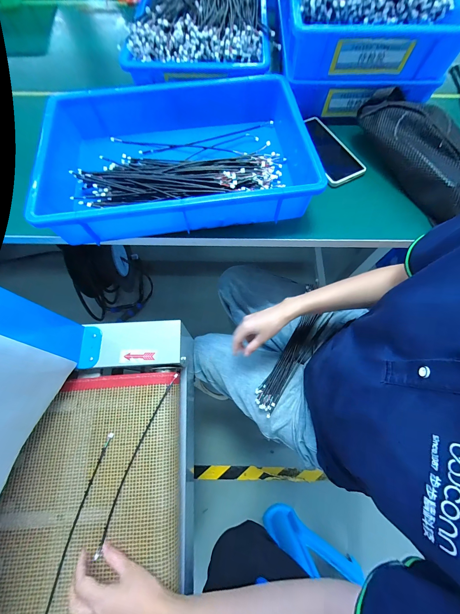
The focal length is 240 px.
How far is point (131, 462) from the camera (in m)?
0.40
